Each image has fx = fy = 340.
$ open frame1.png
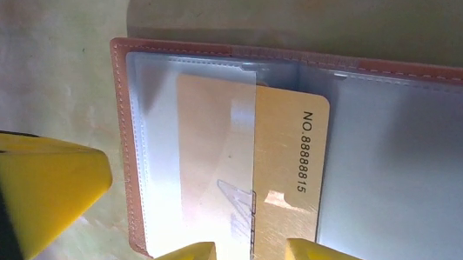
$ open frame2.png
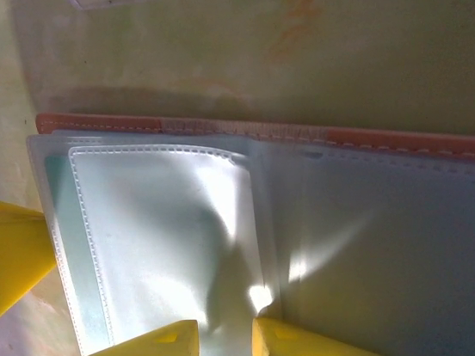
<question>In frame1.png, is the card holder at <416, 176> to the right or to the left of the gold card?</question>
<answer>right</answer>
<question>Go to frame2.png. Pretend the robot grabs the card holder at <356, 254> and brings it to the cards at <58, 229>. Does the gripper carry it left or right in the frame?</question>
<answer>left</answer>
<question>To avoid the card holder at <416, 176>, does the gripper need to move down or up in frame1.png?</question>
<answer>down</answer>
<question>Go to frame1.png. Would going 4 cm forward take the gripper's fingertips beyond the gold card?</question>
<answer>yes</answer>
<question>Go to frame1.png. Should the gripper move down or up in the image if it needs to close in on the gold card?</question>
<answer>up</answer>
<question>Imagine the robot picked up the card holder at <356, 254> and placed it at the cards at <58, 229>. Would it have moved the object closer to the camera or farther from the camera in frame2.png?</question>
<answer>farther</answer>
